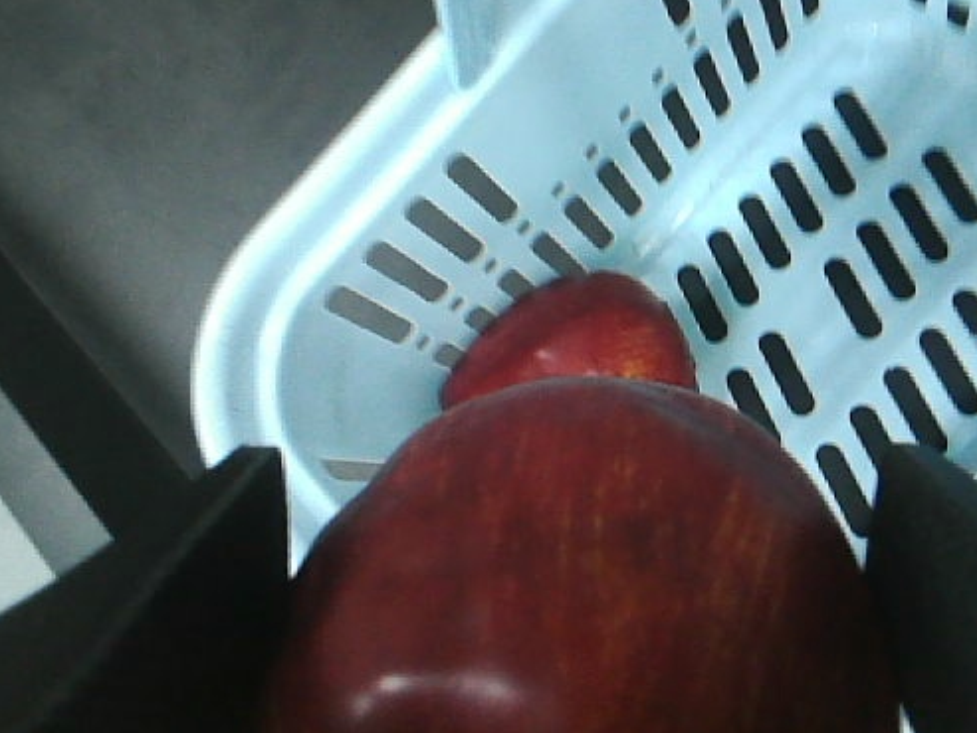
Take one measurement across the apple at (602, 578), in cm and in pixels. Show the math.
Actual size: about 5.4 cm
Endpoints: (298, 578), (863, 578)
Size in pixels = 863 - 298 = 565 px
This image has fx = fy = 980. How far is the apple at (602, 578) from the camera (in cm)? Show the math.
Distance = focal length * actual size / size in pixels = 980 * 5.4 / 565 = 9.4 cm
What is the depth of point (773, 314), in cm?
36.6
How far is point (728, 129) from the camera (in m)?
0.363
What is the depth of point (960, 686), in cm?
7.0
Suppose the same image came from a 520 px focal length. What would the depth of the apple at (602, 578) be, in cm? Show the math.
Distance = focal length * actual size / size in pixels = 520 * 5.4 / 565 = 5.0 cm
